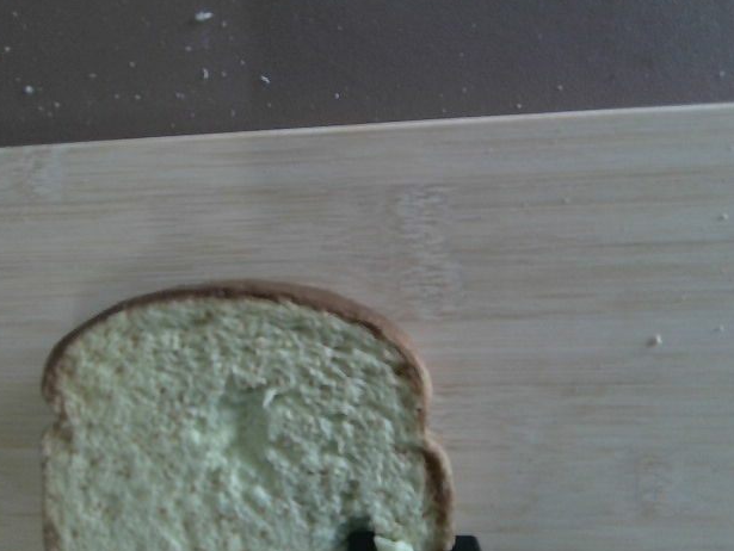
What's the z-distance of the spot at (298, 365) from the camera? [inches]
The distance from the camera to the spot at (298, 365) is 5.9 in.
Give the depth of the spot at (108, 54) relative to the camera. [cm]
From where the picture was taken, the spot at (108, 54) is about 17.0 cm away.
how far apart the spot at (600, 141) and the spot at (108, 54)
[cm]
The actual distance between the spot at (600, 141) and the spot at (108, 54) is close to 15.0 cm.
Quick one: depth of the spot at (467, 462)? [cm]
Measured from the camera, the spot at (467, 462) is 16.5 cm away.
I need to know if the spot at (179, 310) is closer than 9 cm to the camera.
No
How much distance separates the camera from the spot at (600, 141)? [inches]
Along the camera's viewing axis, the spot at (600, 141) is 6.0 in out.
